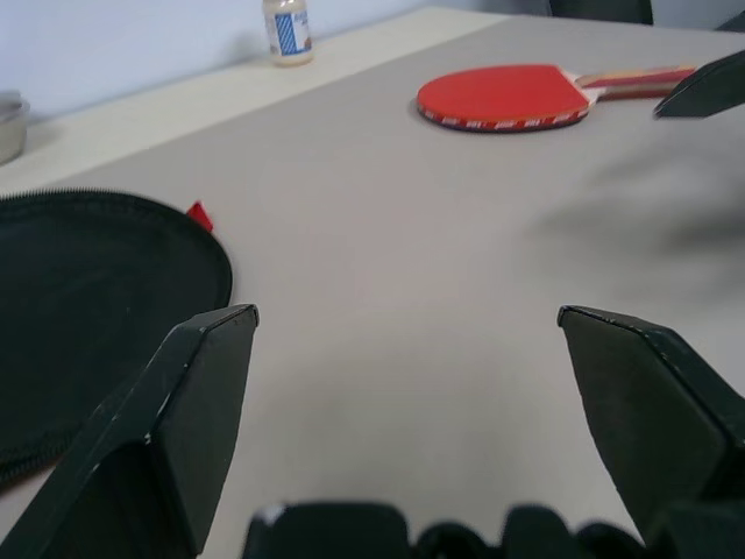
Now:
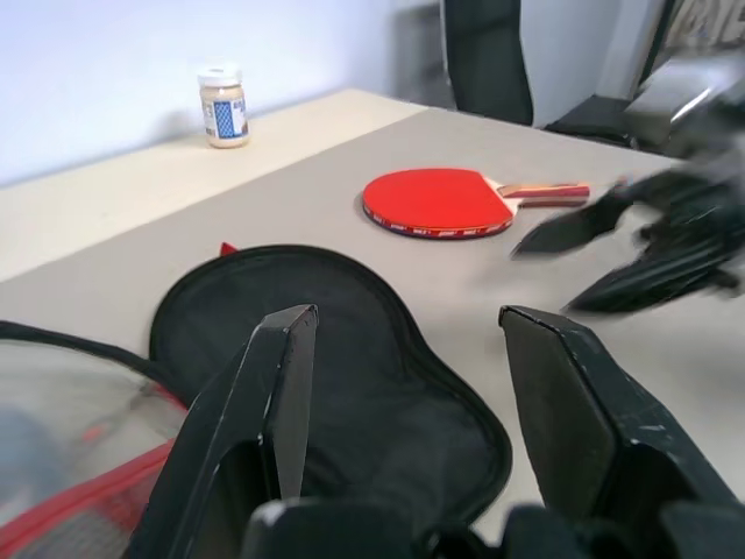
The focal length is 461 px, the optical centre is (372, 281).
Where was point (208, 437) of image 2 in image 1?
on the gripper
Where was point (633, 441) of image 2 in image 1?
on the gripper
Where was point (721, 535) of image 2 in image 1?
on the gripper
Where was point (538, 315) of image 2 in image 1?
on the gripper
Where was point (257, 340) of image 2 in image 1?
on the gripper
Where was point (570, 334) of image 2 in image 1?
on the gripper
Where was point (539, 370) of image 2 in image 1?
on the gripper
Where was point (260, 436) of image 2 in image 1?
on the gripper
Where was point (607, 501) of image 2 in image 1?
on the gripper
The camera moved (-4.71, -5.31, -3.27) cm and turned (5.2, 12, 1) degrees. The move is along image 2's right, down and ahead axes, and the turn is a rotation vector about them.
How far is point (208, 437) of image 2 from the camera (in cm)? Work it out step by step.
Same point in image 1: it moves with the camera, so can't triangulate
Estimated depth ≈ 6.1 cm
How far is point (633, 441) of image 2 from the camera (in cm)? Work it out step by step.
Same point in image 1: it moves with the camera, so can't triangulate
Estimated depth ≈ 6.0 cm
